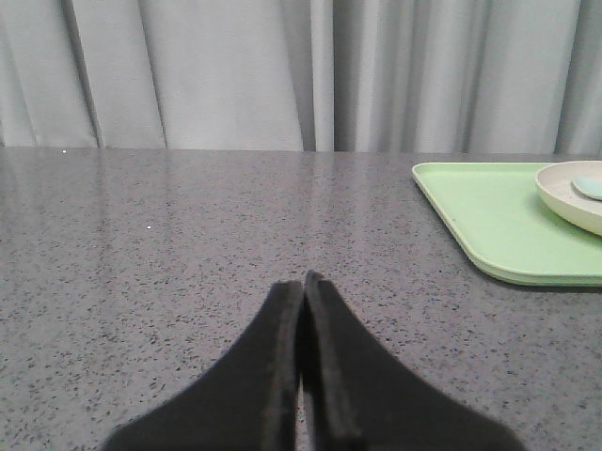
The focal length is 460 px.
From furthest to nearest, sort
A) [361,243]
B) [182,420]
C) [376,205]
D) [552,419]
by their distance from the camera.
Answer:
[376,205], [361,243], [552,419], [182,420]

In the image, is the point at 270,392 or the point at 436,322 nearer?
the point at 270,392

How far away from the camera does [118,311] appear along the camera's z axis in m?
0.284

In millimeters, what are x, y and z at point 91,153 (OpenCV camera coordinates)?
(-286, -70, 633)

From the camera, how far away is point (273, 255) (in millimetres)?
354

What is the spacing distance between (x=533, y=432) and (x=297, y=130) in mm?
507

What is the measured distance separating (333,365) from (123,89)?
2.064ft

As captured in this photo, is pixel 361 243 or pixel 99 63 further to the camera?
pixel 99 63

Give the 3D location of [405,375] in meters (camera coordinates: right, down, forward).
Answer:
(0.017, 0.027, 0.074)

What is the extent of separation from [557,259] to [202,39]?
1.600 ft

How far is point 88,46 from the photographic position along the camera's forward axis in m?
0.605

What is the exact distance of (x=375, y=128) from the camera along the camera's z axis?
658mm

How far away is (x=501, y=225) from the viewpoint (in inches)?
15.90

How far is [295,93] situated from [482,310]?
43.7 centimetres

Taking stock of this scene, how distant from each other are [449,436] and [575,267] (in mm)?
326

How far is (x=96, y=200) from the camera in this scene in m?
0.464

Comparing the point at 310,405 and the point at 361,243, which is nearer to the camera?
the point at 310,405

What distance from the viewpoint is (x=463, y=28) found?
603mm

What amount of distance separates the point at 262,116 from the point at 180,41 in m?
0.144

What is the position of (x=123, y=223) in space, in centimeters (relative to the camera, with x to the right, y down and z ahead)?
(-15.8, 1.6, 41.1)

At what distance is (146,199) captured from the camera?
467 mm

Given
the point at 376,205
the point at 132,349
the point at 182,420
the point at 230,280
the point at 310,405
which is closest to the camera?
the point at 182,420

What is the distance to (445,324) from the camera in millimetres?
272
